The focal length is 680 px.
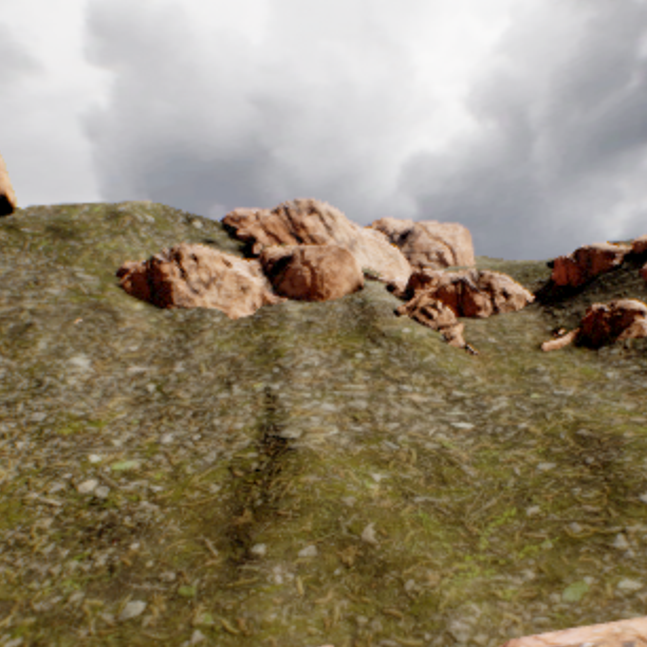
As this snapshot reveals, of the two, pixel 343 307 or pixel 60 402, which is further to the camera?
pixel 343 307

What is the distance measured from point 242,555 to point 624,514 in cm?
1998

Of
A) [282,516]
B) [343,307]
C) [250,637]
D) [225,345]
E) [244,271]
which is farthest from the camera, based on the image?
[244,271]

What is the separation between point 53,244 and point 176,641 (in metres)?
63.5

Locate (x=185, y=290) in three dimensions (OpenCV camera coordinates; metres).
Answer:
(-13.58, -2.72, 72.00)

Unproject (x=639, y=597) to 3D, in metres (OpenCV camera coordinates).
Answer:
(13.64, 11.78, 26.38)

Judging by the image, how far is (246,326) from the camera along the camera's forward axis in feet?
214

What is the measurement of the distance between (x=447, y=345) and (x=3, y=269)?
48.6 m

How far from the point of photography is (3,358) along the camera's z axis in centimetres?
6029

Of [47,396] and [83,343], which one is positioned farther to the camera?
[83,343]

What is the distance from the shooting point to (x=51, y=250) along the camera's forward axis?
3255 inches

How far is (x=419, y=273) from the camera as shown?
71.9m

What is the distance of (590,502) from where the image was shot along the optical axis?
112 feet

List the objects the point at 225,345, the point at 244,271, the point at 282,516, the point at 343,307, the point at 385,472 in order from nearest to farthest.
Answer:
the point at 282,516, the point at 385,472, the point at 225,345, the point at 343,307, the point at 244,271

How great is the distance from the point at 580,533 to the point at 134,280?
5606 centimetres

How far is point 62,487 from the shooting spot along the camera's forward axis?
44.1 m

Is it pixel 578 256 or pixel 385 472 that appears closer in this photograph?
pixel 385 472

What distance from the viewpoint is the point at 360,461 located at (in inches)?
1625

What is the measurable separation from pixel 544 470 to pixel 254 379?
976 inches

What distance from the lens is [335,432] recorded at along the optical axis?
147 feet

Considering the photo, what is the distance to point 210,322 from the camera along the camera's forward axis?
220 feet

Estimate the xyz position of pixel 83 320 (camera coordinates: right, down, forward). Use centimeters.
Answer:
(-2193, 31, 6709)

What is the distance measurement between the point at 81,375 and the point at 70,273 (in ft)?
77.9
